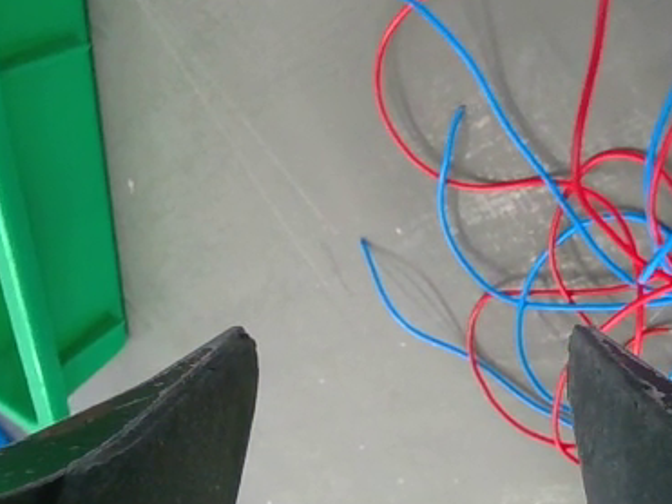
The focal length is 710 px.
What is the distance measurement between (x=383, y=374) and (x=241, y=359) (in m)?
0.166

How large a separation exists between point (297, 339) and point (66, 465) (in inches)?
9.28

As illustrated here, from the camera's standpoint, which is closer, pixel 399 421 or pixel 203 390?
pixel 203 390

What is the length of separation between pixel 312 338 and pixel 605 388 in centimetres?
20.5

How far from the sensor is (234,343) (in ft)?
0.442

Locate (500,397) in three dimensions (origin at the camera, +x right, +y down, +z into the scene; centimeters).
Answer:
(6.2, 5.5, 26.4)

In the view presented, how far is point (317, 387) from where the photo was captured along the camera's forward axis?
1.074 feet

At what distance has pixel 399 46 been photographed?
0.213 m

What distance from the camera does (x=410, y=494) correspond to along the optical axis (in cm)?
32.8

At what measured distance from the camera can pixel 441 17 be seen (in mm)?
201

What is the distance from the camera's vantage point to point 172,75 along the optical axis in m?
0.277

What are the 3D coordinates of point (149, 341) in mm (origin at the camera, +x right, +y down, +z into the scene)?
(-98, 48, 394)

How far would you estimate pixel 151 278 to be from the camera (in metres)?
0.360

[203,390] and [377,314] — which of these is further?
[377,314]

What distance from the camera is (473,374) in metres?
0.266

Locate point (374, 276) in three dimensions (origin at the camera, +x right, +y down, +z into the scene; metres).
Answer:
(0.015, 0.009, 0.269)

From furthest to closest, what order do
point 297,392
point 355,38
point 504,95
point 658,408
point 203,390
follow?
point 297,392 → point 355,38 → point 504,95 → point 203,390 → point 658,408

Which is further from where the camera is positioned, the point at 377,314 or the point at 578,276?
the point at 377,314

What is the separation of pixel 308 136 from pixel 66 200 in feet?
0.393

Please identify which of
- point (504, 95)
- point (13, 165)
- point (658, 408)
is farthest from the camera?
point (13, 165)

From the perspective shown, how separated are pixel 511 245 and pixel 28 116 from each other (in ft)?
0.596

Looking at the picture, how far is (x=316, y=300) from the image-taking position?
296mm

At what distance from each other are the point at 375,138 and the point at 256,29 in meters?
0.055
